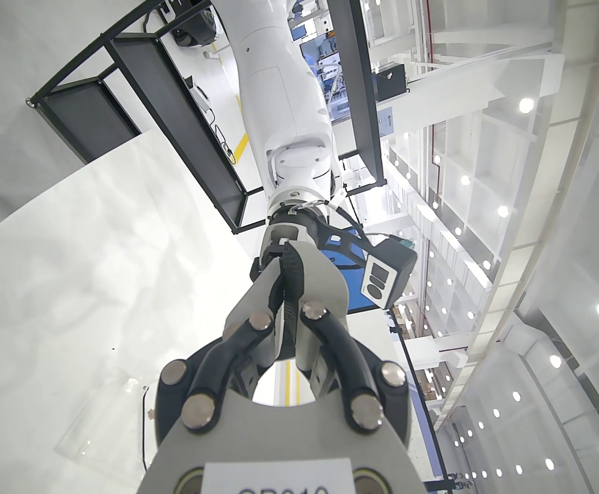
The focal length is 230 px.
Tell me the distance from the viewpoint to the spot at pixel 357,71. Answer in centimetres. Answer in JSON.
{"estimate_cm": 60.5}

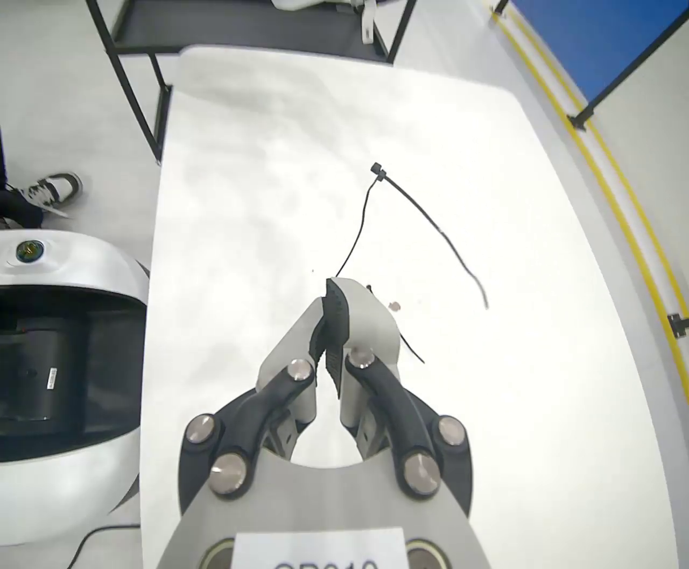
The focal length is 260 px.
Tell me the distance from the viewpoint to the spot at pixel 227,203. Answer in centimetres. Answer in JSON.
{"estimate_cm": 28.0}

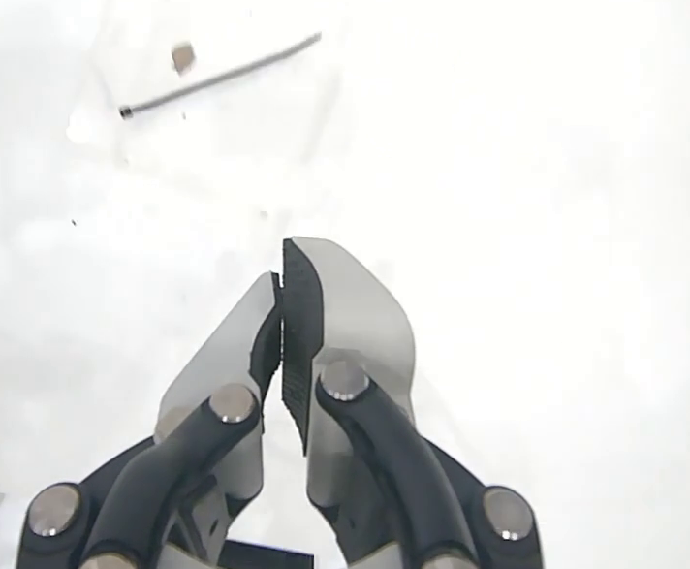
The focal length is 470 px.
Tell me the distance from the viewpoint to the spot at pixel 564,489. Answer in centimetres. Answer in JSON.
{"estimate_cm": 25.7}

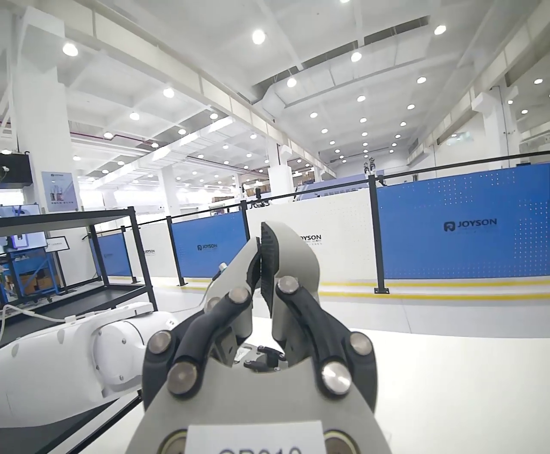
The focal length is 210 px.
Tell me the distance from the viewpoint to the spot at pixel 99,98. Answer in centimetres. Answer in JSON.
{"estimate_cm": 296.6}

